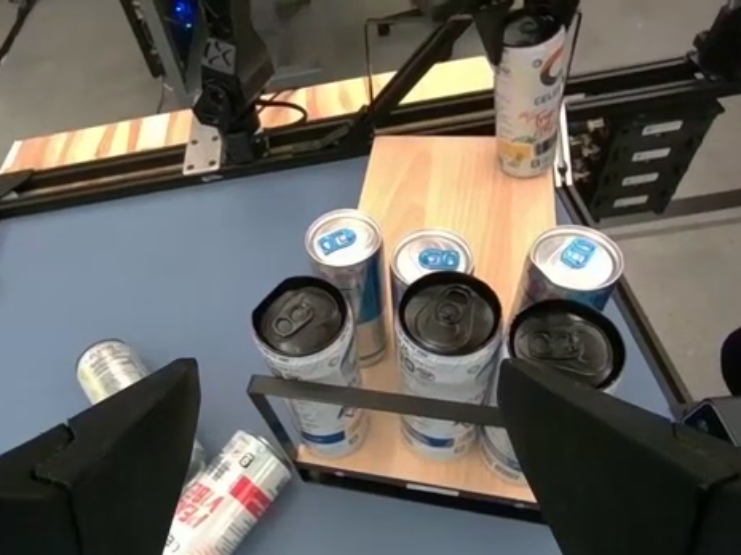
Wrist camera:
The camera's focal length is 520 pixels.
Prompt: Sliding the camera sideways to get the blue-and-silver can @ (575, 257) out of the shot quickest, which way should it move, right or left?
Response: left

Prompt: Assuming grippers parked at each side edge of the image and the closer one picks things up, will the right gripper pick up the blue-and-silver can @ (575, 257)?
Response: yes

